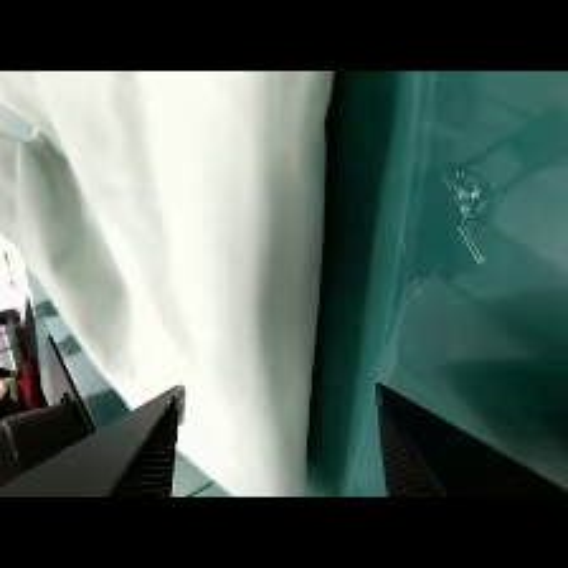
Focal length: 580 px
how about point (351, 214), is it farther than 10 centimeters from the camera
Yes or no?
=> yes
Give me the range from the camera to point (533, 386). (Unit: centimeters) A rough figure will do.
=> 13 centimeters
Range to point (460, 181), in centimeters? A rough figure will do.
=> 14 centimeters
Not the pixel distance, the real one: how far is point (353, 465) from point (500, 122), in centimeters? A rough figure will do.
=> 12 centimeters
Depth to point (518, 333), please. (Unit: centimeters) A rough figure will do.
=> 13 centimeters
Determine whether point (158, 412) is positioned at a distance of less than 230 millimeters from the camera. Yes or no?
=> yes
